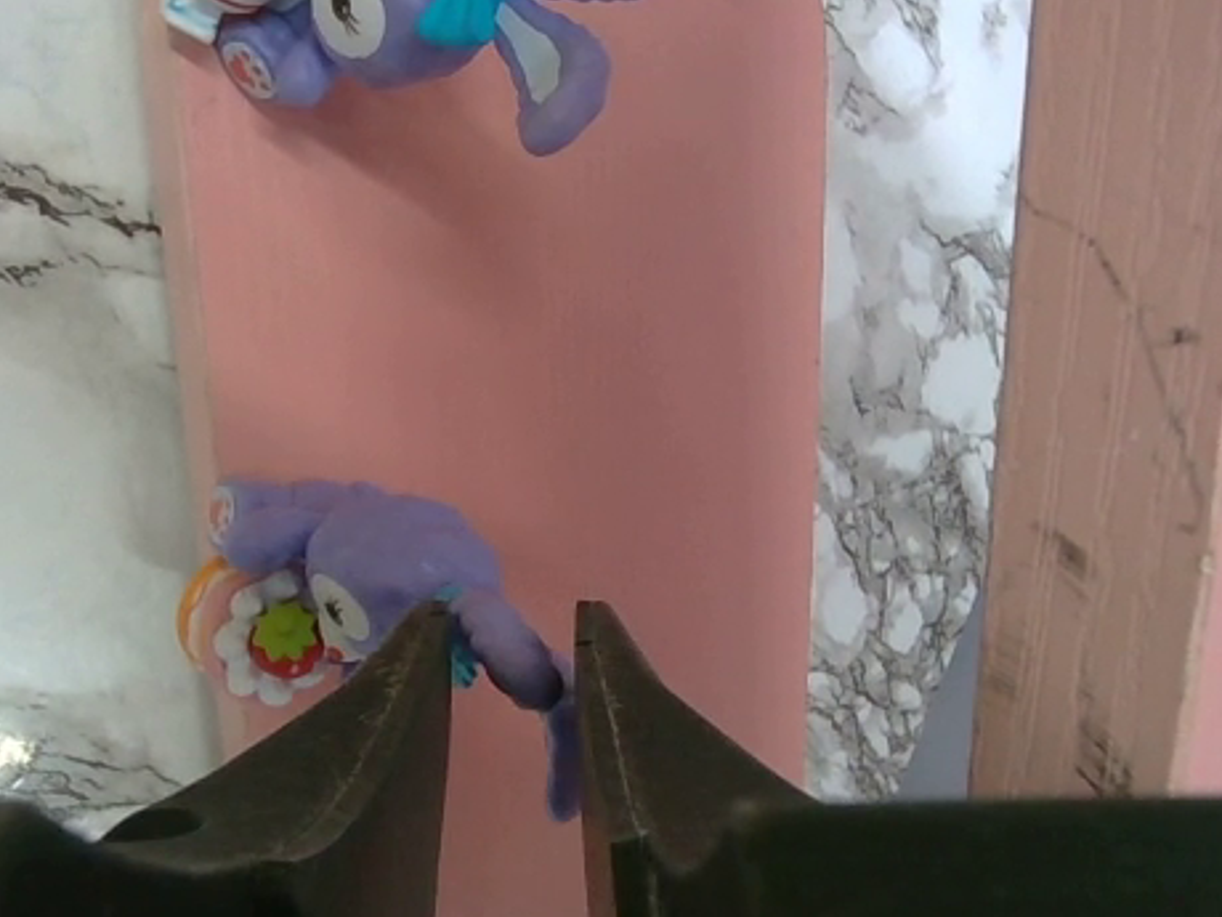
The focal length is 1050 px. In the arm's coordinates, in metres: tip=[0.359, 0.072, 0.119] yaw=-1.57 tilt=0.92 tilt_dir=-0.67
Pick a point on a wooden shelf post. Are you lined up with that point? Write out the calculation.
Wooden shelf post: at (1146, 296)
Going straight down, the gripper lands at: (511, 624)
Error right in the image: about -0.014 m (measured parallel to the ground, though from here the point appears right of the landing spot)
Error up in the image: about 0.047 m
Image right, in the arm's axes = (cos(yaw), sin(yaw)) = (cos(-1.57), sin(-1.57)) = (0.001, -1.000)
Image up, in the arm's axes = (-sin(yaw), cos(yaw)) = (1.000, 0.001)
Move = error right * image right + error up * image up = -0.014 * (0.001, -1.000) + 0.047 * (1.000, 0.001) = (0.047, 0.014) m
Goal = tip + move = (0.359, 0.072) + (0.047, 0.014) = (0.406, 0.086) m
Distance to move = sqrt(0.047^2 + 0.014^2) = 0.049 m
Lined up (within 0.02 m)? 0.049 >= 0.02, so no
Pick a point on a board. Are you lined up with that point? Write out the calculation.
Board: at (628, 322)
Going straight down, the gripper lands at: (511, 624)
Error right in the image: about 0.089 m
Error up in the image: about 0.038 m
Image right, in the arm's axes = (cos(yaw), sin(yaw)) = (cos(-1.57), sin(-1.57)) = (0.001, -1.000)
Image up, in the arm's axes = (-sin(yaw), cos(yaw)) = (1.000, 0.001)
Move = error right * image right + error up * image up = 0.089 * (0.001, -1.000) + 0.038 * (1.000, 0.001) = (0.038, -0.089) m
Goal = tip + move = (0.359, 0.072) + (0.038, -0.089) = (0.397, -0.017) m
Distance to move = sqrt(0.038^2 + (-0.089)^2) = 0.097 m
Lined up (within 0.02 m)? 0.097 >= 0.02, so no
